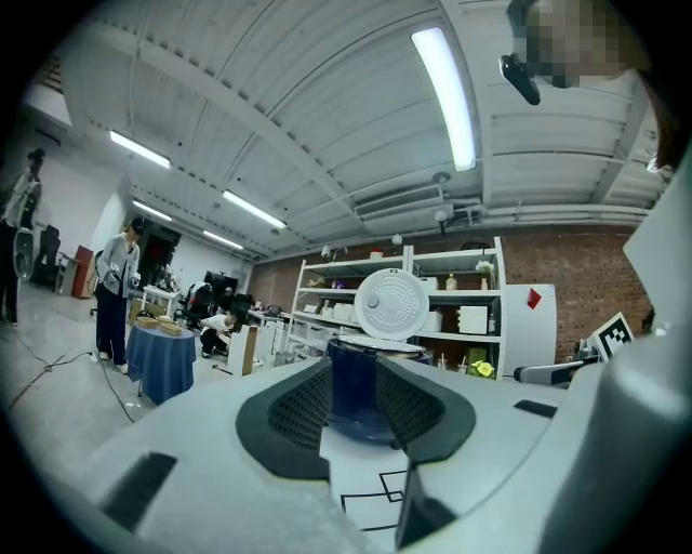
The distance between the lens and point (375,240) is 2.9 meters.
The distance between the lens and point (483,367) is 0.5 meters.
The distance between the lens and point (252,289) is 5.3 meters.
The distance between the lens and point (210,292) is 3.3 meters.
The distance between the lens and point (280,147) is 1.5 meters.
